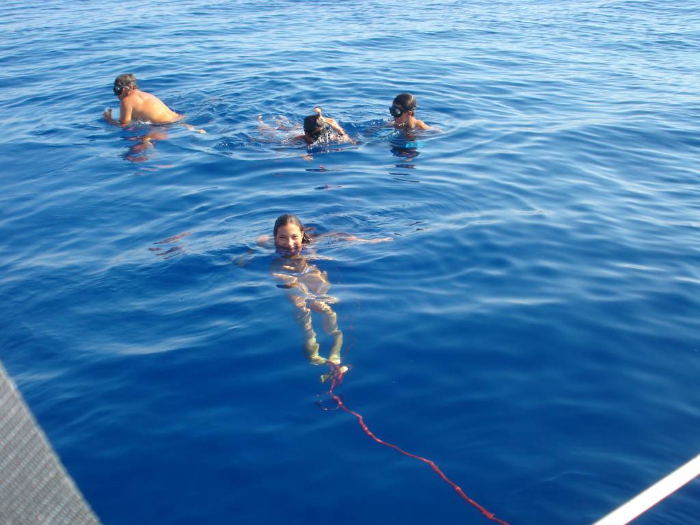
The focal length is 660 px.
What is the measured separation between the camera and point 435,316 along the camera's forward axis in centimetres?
596

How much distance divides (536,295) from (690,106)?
8.57m

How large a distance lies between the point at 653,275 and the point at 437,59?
10961 mm

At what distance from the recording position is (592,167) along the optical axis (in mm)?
9641

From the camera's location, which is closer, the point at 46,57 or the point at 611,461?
the point at 611,461

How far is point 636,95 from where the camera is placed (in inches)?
529

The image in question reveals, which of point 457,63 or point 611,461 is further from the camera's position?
point 457,63

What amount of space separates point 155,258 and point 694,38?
59.0 feet

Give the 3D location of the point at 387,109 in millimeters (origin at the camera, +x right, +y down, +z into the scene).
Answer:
(717, -2900, 12391)

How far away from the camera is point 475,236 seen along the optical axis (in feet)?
24.5

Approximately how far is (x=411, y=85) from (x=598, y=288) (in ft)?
28.3

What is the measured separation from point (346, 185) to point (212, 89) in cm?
574

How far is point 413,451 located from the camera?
4438 mm

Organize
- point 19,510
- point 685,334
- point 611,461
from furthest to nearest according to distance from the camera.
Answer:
point 685,334, point 611,461, point 19,510

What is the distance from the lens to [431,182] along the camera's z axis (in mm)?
9000

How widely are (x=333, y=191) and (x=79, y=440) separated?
4948mm

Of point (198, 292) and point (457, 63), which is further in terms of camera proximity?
point (457, 63)

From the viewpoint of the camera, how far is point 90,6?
2308 centimetres

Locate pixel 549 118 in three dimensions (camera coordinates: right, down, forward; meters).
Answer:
(3.59, -2.59, 11.82)

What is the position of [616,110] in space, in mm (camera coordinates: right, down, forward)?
(5031, -2867, 12359)

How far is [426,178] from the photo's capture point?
916 cm

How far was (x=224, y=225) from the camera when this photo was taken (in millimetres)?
7746

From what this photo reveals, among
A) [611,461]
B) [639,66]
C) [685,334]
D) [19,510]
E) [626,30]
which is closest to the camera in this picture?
[19,510]
